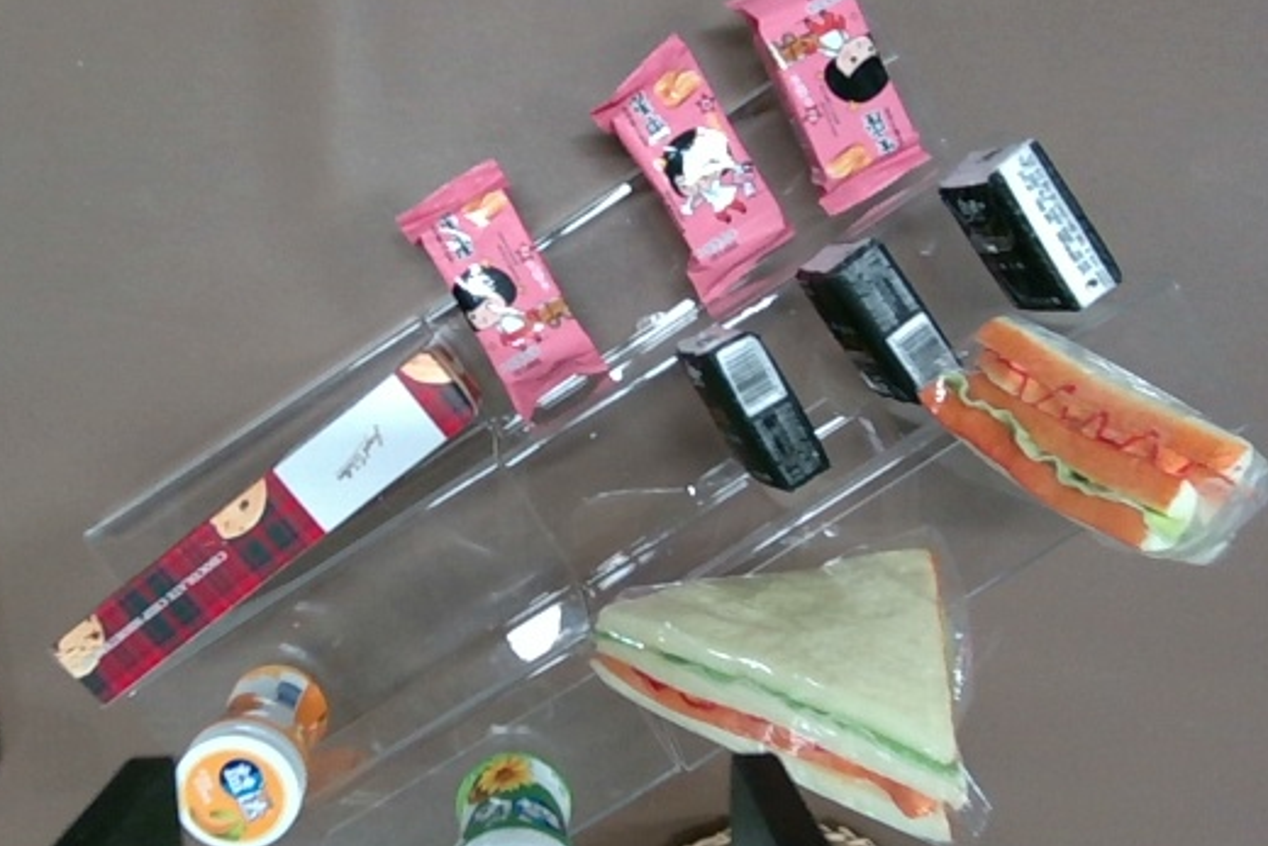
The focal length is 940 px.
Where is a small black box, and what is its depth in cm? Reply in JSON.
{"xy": [732, 366], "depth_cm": 40.2}
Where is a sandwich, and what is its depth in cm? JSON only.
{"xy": [1093, 440], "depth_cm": 32.6}
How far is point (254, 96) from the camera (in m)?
0.52
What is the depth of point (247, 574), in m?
0.46
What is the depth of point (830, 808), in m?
0.59
